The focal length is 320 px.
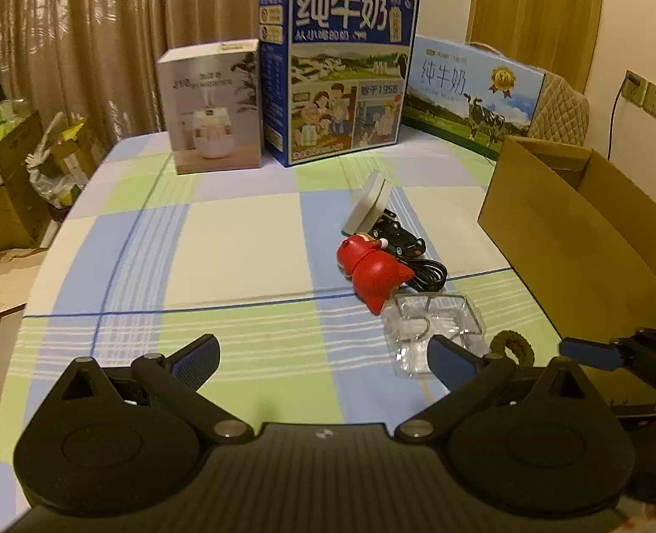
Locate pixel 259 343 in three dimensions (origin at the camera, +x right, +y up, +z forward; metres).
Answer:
(-0.058, -0.065, 0.260)

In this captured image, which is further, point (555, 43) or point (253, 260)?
point (555, 43)

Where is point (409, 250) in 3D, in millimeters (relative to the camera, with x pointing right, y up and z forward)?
(83, 16, 318)

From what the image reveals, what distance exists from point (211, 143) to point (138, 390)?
0.415 metres

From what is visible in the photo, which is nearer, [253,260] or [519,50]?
[253,260]

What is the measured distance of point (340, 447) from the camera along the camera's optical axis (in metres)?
0.056

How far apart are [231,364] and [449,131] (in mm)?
581

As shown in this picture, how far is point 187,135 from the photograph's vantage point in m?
0.397

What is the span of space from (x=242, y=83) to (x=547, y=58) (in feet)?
2.644

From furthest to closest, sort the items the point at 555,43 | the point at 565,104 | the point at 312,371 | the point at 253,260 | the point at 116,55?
the point at 116,55 > the point at 565,104 > the point at 555,43 > the point at 253,260 > the point at 312,371

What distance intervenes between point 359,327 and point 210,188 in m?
0.288

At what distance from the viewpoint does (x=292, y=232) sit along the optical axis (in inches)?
14.20

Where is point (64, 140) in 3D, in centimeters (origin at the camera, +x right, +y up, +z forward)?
(-81.6, 38.5, 67.0)

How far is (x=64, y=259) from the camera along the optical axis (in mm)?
305

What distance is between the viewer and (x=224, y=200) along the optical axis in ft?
1.307

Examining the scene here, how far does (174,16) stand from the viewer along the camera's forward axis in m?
0.884

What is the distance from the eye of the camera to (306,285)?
0.308 m

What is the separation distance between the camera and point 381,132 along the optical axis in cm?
50.8

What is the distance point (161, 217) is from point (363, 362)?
30.6 cm

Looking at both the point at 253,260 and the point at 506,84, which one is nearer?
the point at 253,260

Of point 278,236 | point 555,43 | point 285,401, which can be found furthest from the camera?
point 555,43

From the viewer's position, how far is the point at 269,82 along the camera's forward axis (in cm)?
39.4

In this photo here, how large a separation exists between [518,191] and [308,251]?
0.248m
